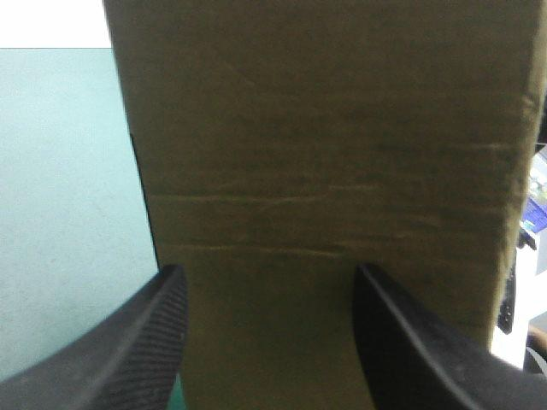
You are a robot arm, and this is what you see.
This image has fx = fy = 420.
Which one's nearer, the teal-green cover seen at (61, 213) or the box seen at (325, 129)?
The box
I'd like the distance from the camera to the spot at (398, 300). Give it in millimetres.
94 millimetres
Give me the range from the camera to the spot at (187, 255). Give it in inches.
5.4 inches
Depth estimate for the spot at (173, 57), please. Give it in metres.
0.115 metres
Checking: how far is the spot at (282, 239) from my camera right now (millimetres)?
126 millimetres
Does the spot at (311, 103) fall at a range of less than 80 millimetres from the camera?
No
